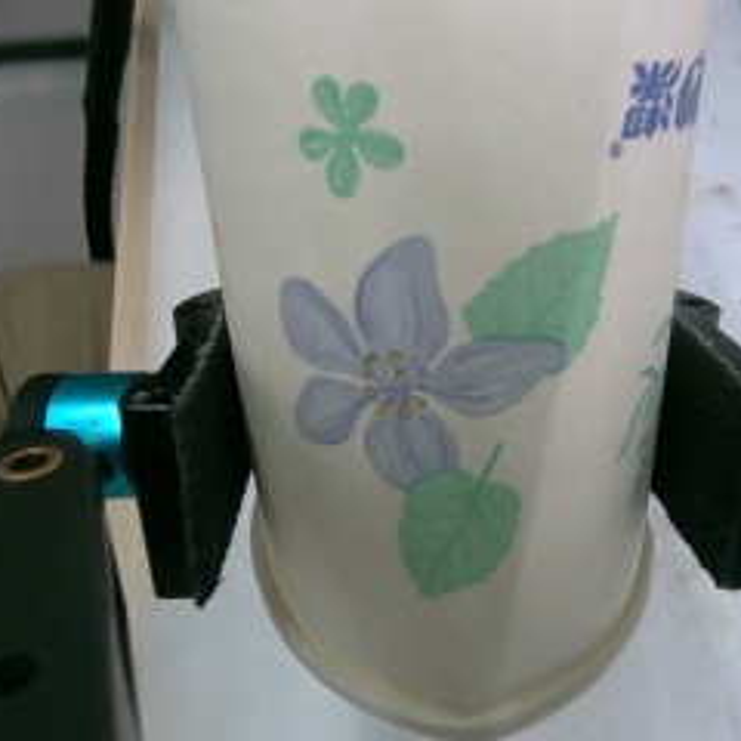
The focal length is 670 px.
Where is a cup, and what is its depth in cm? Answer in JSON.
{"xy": [446, 140], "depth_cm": 6.1}
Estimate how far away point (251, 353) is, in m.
0.08
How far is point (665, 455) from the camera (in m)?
0.10
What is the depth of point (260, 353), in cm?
8.1
